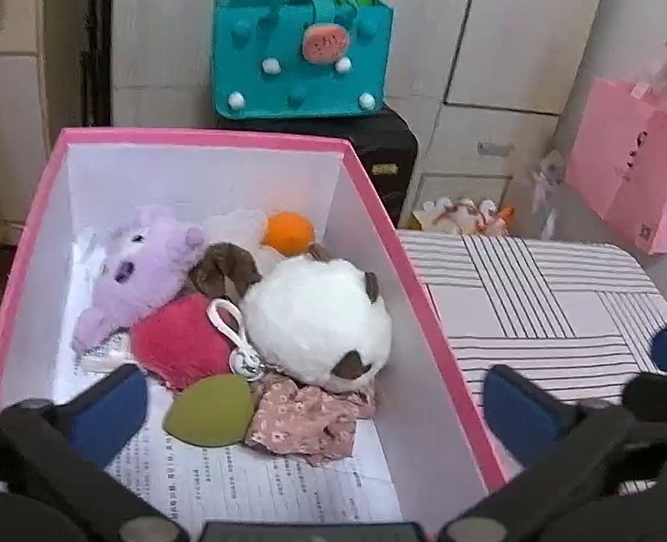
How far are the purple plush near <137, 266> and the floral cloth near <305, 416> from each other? approximately 0.127m
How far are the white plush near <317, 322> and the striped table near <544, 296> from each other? approximately 0.279m
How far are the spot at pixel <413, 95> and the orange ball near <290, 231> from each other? approximately 0.857m
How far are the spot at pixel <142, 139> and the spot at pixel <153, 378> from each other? approximately 0.160m
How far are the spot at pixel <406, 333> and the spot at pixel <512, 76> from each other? approximately 1.068m
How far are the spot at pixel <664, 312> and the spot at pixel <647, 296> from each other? approximately 0.026m
